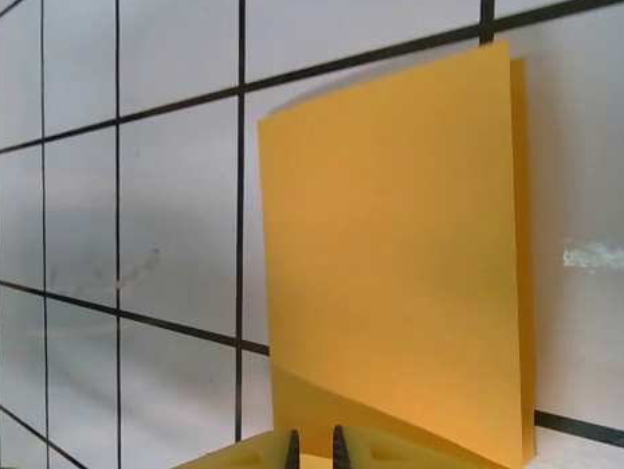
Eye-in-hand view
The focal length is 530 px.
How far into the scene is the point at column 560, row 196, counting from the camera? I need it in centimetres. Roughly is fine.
13 cm
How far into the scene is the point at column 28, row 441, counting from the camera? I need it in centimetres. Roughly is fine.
37 cm
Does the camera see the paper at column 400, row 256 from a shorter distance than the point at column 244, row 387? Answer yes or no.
yes
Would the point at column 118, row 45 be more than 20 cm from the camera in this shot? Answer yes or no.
yes
